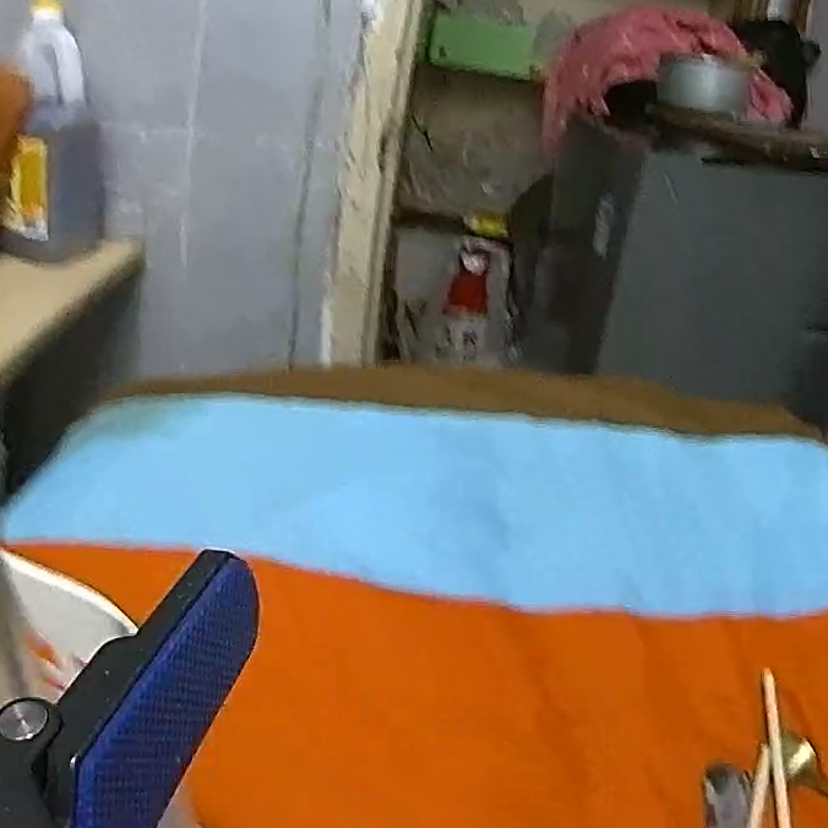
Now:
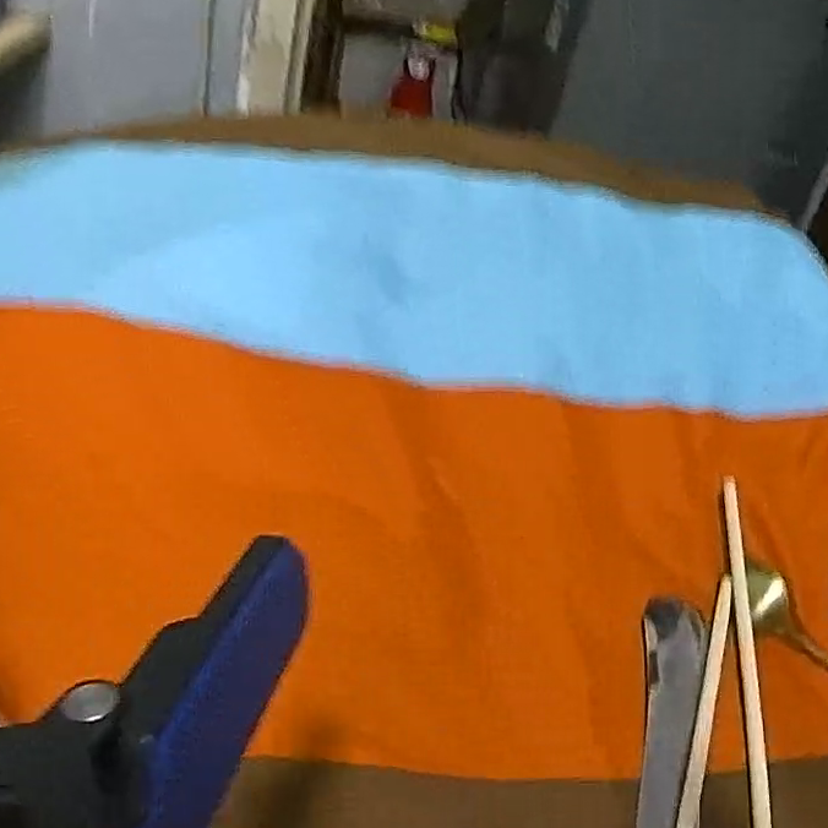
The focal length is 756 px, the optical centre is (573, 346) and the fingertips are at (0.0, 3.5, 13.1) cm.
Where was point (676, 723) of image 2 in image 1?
out of view
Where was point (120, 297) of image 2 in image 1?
[277, 543]
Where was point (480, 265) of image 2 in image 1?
[563, 506]
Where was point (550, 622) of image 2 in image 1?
[636, 787]
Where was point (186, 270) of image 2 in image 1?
[325, 516]
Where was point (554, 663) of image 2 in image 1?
[640, 815]
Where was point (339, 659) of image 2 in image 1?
[483, 819]
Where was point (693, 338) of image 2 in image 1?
[739, 555]
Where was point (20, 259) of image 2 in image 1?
[179, 504]
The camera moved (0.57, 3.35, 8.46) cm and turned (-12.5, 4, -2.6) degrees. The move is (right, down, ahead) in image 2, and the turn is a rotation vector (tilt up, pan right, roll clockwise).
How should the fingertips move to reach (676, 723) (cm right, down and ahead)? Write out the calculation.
In image 1: out of view, so can't triangulate
Depth by eye ≈ 19.1 cm
Right of the camera ≈ 2.9 cm
Down from the camera ≈ 10.5 cm
From the fingertips = (right, down, depth) − fingertips = (2.9, 10.5, 19.1) − (0.0, 3.5, 13.1) = (2.9, 7.0, 6.0) cm
Between the fingers? no
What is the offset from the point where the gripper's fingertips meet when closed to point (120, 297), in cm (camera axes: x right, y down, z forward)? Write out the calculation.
In image 1: (277, 543)
Lens distortion: too large to triangulate
Depth by eye ≈ 25.0 cm
Right of the camera ≈ -17.2 cm
Down from the camera ≈ -1.9 cm
From the fingertips = (right, down, depth) − fingertips = (-17.2, -1.9, 25.0) − (0.0, 3.5, 13.1) = (-17.2, -5.4, 11.9) cm
Between the fingers? no
